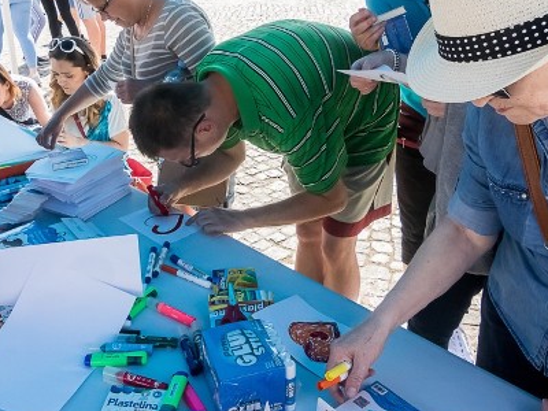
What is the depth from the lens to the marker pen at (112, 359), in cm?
125.2
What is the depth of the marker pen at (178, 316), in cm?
142.2
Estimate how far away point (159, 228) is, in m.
1.913
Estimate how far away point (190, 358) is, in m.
1.255
